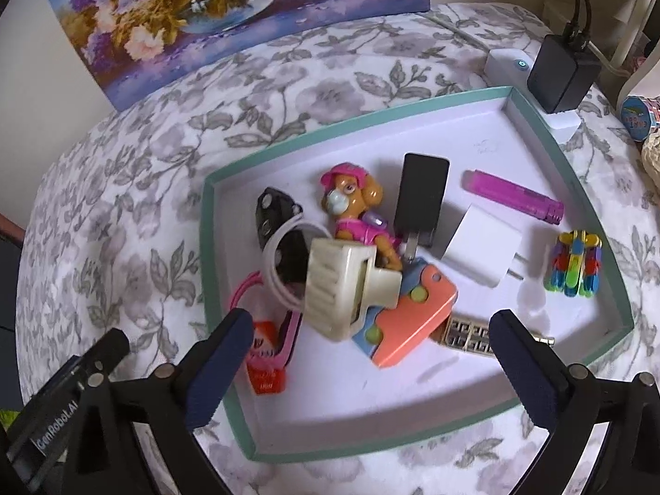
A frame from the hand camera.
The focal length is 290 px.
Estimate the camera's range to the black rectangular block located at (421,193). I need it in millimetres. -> 172 millimetres
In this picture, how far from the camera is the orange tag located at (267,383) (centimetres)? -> 16.0 centimetres
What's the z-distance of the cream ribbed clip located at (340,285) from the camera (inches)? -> 5.3 inches
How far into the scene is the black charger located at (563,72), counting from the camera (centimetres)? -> 15.9 centimetres
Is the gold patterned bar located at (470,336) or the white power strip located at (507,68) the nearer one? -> The gold patterned bar
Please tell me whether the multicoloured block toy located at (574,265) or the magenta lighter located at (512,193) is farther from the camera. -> The magenta lighter
